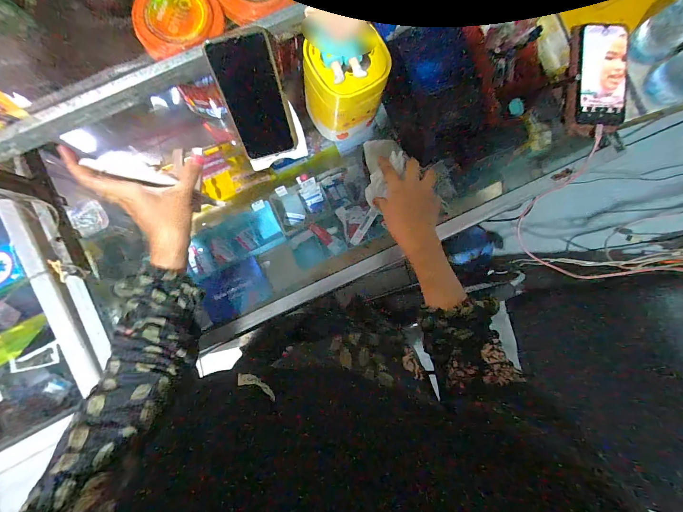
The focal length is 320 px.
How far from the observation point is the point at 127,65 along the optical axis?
1.225ft

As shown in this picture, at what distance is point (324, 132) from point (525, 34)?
32.9cm

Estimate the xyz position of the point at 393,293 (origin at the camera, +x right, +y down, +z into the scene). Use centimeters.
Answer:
(7.5, 5.4, 45.3)

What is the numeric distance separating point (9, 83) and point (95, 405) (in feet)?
2.066

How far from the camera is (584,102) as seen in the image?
50.9cm

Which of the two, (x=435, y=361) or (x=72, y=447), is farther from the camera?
(x=435, y=361)

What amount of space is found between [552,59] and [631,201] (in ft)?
1.259

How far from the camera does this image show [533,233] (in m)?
1.031

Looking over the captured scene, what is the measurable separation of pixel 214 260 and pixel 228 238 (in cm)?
5.4

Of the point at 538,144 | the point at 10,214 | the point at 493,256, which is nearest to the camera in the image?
the point at 10,214

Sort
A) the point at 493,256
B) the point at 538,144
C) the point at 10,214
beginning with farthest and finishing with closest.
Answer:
the point at 493,256 → the point at 538,144 → the point at 10,214

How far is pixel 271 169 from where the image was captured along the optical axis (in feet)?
2.685

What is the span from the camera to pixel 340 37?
394 mm

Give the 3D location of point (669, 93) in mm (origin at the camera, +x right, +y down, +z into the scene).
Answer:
(518, -257, 499)

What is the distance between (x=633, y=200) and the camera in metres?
0.683

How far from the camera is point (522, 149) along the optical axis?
0.637 metres

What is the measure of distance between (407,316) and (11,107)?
1.732ft

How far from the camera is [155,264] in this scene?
36.0 centimetres

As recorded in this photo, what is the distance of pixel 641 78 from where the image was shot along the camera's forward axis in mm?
520

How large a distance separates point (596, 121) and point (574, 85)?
69mm

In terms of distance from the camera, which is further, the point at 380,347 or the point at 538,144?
the point at 538,144

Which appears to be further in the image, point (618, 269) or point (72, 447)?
point (618, 269)

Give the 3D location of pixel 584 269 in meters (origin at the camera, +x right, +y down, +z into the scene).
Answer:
(0.524, 0.030, 0.684)
